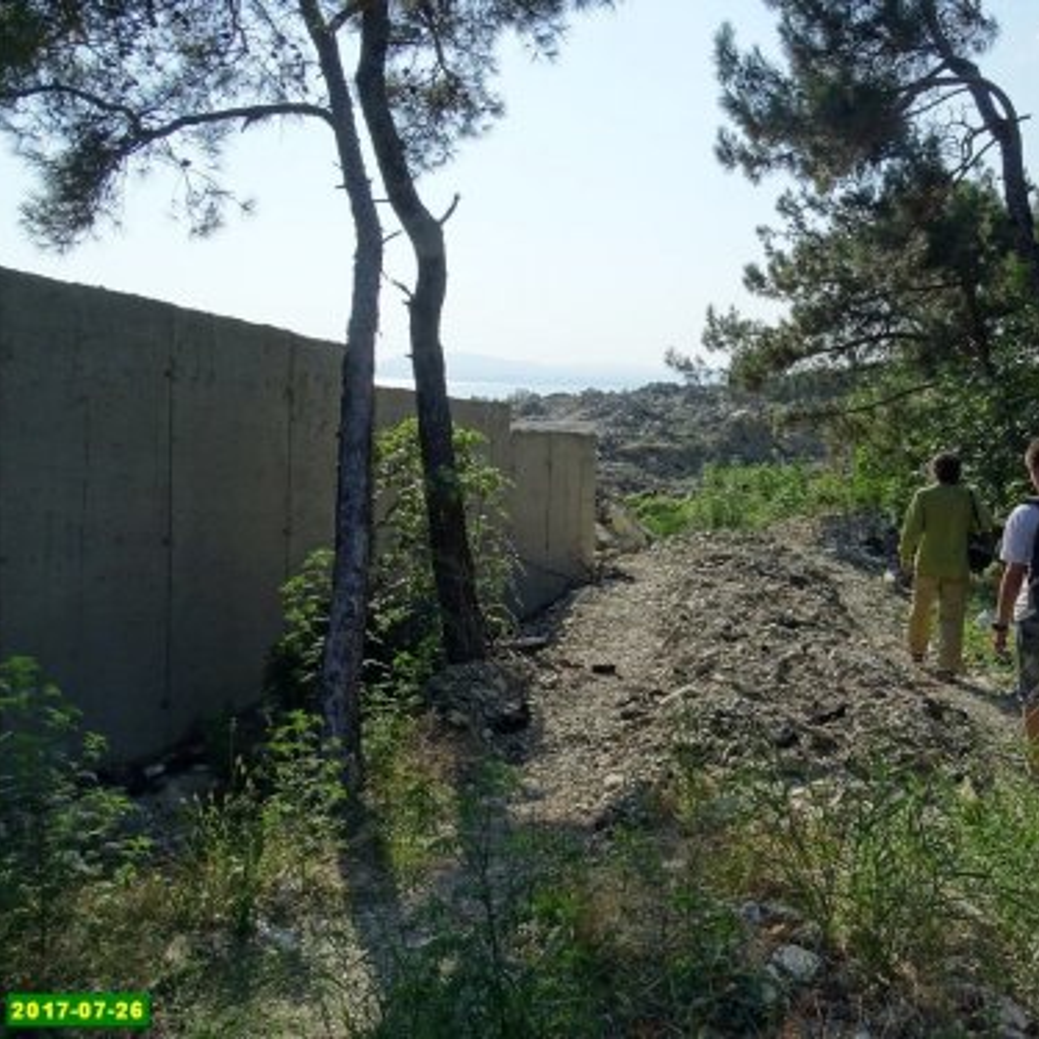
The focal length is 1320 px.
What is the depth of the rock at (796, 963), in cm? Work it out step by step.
Endpoints: (773, 952), (818, 973)
Real size ≈ 15.4 cm
Apparent size = √((818 - 773)² + (973 - 952)²) = 50 px
Depth = focal length × real size / apparent size = 1320 × 15.4 / 50 = 406.6 cm
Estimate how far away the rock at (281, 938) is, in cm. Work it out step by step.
Endpoints: (257, 931), (300, 943)
Real size ≈ 15.6 cm
Apparent size = √((300 - 257)² + (943 - 931)²) = 45 px
Depth = focal length × real size / apparent size = 1320 × 15.6 / 45 = 457.6 cm
